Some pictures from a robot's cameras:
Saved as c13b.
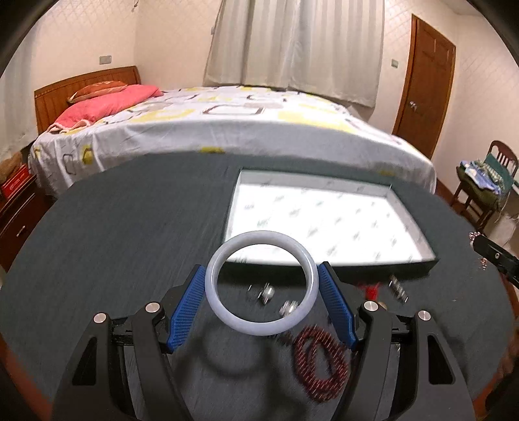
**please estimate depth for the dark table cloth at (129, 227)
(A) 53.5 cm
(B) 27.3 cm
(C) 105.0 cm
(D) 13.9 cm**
(B) 27.3 cm

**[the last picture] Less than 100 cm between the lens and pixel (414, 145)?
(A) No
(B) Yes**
(A) No

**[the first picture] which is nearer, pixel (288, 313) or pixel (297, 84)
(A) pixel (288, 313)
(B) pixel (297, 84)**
(A) pixel (288, 313)

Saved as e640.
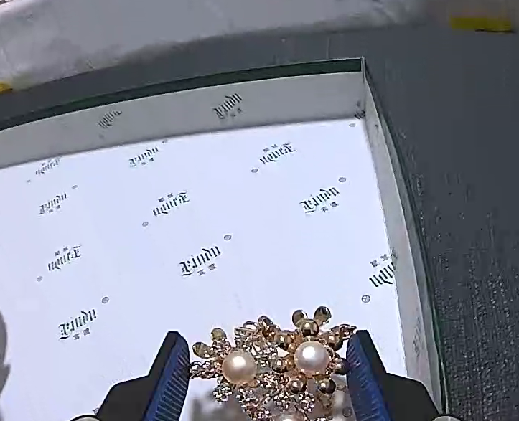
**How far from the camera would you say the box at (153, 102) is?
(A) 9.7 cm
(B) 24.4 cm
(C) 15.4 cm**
(B) 24.4 cm

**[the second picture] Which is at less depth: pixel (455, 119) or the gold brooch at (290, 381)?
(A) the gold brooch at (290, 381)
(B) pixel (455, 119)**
(A) the gold brooch at (290, 381)

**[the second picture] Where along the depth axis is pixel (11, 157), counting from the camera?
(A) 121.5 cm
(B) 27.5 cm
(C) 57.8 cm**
(B) 27.5 cm

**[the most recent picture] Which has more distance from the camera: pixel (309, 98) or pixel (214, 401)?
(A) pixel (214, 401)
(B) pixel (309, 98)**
(B) pixel (309, 98)

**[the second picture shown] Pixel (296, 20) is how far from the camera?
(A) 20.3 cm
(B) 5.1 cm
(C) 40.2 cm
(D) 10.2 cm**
(C) 40.2 cm

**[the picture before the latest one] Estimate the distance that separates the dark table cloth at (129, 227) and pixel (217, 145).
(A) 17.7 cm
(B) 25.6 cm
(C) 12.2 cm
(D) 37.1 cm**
(D) 37.1 cm

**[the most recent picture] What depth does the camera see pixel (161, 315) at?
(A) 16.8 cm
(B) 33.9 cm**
(A) 16.8 cm

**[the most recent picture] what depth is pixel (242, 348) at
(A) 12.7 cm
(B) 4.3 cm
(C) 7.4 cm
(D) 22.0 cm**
(A) 12.7 cm

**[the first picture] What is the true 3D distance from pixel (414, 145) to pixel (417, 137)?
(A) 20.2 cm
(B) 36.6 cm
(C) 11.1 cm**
(C) 11.1 cm

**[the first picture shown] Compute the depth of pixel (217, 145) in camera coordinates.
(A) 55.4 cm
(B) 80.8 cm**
(A) 55.4 cm

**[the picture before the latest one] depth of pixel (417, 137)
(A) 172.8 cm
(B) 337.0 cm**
(A) 172.8 cm

